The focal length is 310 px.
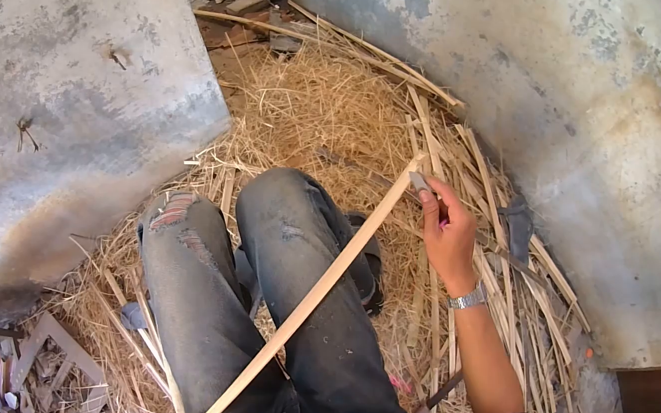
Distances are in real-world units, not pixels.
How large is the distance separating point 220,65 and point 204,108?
0.497 m

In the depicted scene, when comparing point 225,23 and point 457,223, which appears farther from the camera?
point 225,23

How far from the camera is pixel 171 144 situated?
2.521 ft

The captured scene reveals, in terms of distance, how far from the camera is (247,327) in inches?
14.11

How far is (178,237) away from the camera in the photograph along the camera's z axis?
312 millimetres

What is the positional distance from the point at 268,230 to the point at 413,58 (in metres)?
0.937

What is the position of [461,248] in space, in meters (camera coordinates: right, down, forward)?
(0.176, 0.051, 0.382)

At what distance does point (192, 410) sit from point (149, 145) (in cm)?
66.7

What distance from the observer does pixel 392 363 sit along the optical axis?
0.750m

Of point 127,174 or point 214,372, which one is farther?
point 127,174

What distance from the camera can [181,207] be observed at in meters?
0.326

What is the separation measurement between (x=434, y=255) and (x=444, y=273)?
0.030m

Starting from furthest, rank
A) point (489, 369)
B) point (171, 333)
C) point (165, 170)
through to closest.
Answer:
point (165, 170) > point (489, 369) > point (171, 333)

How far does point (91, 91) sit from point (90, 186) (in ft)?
0.991

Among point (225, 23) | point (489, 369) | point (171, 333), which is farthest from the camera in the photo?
point (225, 23)

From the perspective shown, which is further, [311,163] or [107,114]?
[311,163]

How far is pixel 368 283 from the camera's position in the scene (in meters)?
0.638

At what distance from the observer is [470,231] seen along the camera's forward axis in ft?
1.260

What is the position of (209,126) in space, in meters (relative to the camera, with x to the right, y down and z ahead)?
(-0.339, -0.237, 0.820)

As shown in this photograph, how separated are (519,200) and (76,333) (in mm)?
1552

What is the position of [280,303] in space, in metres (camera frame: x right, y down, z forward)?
(-0.063, 0.127, 0.385)

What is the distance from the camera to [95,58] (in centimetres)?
42.0

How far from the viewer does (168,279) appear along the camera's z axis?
0.308 metres
